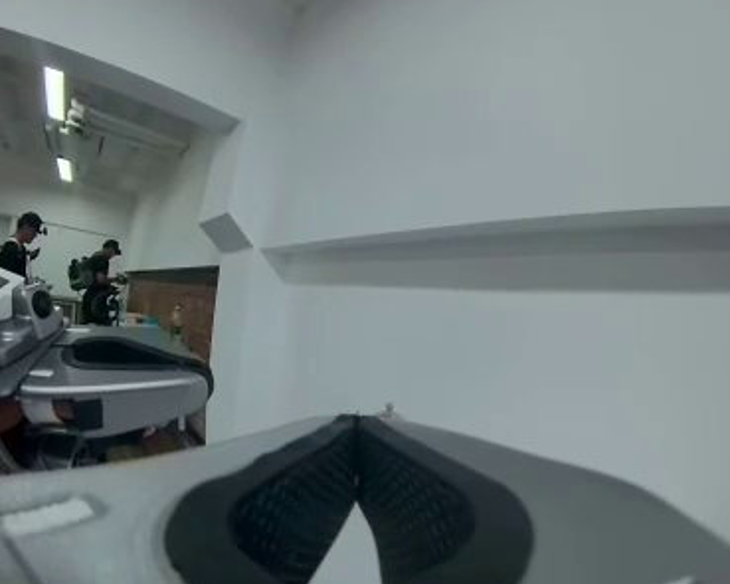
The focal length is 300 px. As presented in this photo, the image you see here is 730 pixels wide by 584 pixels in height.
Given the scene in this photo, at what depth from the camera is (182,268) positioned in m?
2.371

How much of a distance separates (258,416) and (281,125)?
1.435m

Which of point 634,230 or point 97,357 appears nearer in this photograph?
point 97,357

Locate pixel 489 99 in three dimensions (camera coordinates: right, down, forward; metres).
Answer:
(0.334, -0.502, 0.674)

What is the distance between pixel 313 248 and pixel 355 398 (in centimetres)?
60.7

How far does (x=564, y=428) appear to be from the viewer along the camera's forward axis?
0.640 m

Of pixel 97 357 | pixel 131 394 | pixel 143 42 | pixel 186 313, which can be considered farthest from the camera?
pixel 186 313

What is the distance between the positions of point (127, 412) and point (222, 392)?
4.743ft

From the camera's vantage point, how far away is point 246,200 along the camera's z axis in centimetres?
128.6

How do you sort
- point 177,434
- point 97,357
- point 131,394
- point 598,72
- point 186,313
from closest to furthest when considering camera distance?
point 131,394 < point 97,357 < point 598,72 < point 177,434 < point 186,313

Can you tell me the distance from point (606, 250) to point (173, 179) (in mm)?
4070

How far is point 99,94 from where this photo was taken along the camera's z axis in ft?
7.680

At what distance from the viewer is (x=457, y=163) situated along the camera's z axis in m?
0.724

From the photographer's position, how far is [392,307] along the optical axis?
1.003 m

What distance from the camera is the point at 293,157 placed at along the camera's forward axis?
4.056 feet

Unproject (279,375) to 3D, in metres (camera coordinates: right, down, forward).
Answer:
(-0.403, 0.401, 1.386)

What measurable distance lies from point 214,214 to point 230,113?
0.504 m

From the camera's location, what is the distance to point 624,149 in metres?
0.472

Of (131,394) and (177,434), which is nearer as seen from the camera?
(131,394)

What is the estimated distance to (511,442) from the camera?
2.366 ft

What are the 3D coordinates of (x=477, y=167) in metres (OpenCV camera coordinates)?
(0.284, -0.308, 0.689)

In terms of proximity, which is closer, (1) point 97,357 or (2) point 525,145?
(1) point 97,357

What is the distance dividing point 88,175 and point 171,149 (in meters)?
3.516
